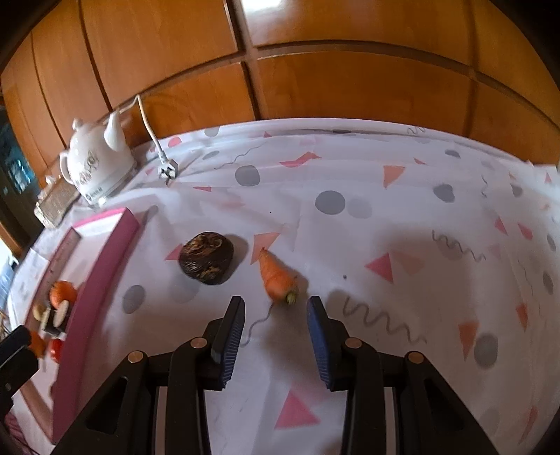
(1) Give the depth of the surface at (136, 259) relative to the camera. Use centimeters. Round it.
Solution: Approx. 20 centimeters
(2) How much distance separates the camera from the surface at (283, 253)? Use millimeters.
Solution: Approx. 179 millimeters
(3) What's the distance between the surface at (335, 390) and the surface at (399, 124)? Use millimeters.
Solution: Approx. 359 millimeters
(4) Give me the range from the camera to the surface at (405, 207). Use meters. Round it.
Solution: Approx. 0.19 meters
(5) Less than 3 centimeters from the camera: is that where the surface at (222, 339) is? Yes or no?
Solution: No
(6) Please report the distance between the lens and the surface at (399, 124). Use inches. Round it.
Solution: Approx. 10 inches
